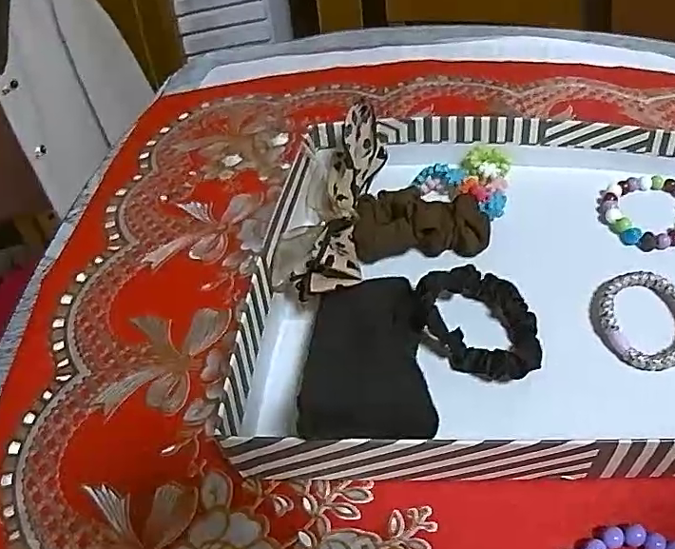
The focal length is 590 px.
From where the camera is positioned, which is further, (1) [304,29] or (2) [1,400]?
(1) [304,29]

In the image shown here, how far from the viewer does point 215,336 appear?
12.08 inches

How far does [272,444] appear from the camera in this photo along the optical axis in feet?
0.700

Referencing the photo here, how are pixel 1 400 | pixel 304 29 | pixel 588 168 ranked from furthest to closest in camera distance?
pixel 304 29 → pixel 588 168 → pixel 1 400

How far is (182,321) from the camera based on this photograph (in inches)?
12.61

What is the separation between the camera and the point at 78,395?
11.69 inches

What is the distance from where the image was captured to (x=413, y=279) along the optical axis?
12.13 inches

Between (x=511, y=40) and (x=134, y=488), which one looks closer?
(x=134, y=488)

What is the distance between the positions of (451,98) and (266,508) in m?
0.348

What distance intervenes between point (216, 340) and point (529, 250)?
175 mm

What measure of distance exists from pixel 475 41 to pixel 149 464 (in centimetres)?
47.7

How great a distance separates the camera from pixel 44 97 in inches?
31.74

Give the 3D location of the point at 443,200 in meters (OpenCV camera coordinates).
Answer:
(0.063, -0.046, 0.353)

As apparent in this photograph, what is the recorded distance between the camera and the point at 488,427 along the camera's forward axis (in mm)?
237

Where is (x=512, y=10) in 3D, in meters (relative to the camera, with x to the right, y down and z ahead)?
(0.267, -0.474, 0.921)

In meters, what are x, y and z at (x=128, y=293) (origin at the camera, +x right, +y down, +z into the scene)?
(-0.129, 0.005, 0.347)

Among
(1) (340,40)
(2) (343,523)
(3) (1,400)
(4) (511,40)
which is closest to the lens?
(2) (343,523)

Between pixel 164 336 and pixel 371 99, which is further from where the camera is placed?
pixel 371 99

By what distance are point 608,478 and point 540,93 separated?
0.341m

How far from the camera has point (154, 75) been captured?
1.124 metres

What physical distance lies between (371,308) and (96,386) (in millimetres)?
159

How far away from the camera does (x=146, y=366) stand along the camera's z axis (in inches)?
11.88

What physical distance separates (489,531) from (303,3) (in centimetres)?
122.0
